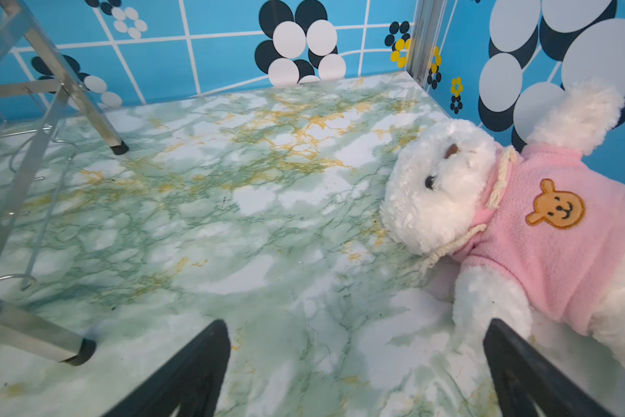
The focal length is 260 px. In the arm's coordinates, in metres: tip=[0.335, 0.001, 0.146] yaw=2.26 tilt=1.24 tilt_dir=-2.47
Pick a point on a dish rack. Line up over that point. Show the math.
Dish rack: at (39, 338)
Spot straight below the gripper: (339, 396)
Gap right in the image ≈ -0.193 m
Gap up in the image ≈ 0.019 m
Image right, in the arm's axes = (cos(yaw), sin(yaw)) = (cos(2.26), sin(2.26)) = (-0.636, 0.772)
Image up, in the arm's axes = (-sin(yaw), cos(yaw)) = (-0.772, -0.636)
Move = gap right × image right + gap up × image up = -0.193 × (-0.636, 0.772) + 0.019 × (-0.772, -0.636) = (0.108, -0.161) m
Target = tip + move = (0.335, 0.001) + (0.108, -0.161) = (0.443, -0.160) m
Distance to move = √(0.108² + (-0.161)²) = 0.194 m
Already lined up (within 0.02 m)? 0.194 ≥ 0.02, so no
